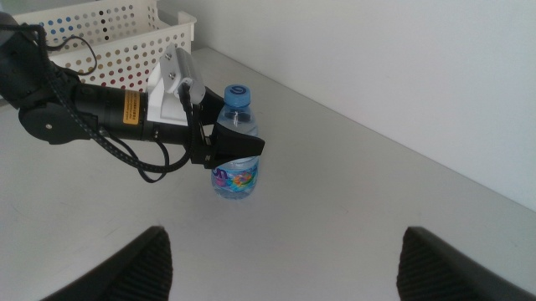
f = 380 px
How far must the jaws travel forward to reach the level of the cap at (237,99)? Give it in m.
~0.322 meters
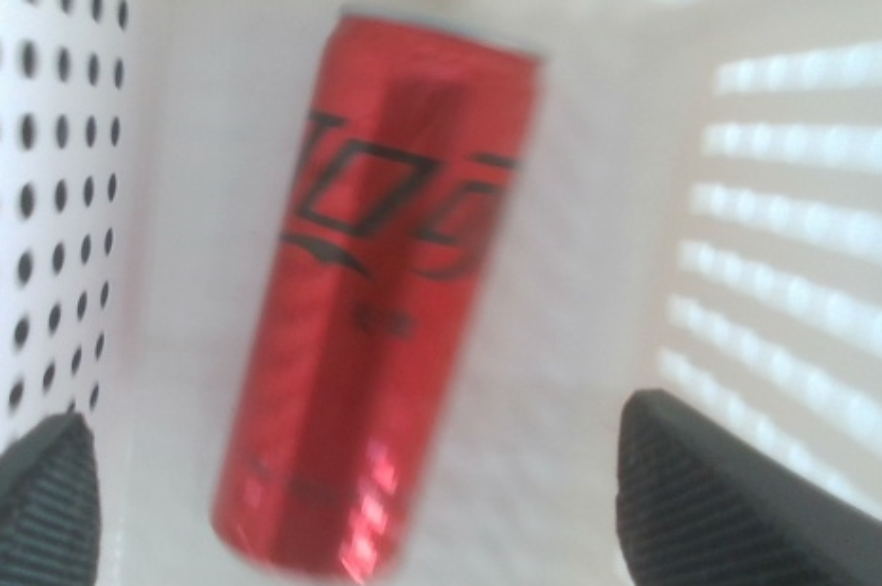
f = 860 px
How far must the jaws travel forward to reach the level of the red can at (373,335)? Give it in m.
~0.091 meters
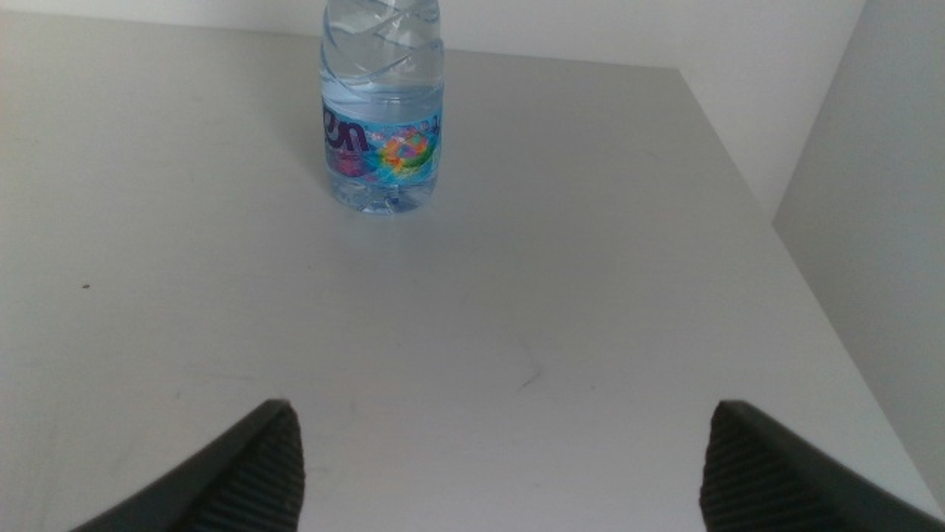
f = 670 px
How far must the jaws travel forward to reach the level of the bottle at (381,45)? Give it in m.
~0.239 meters
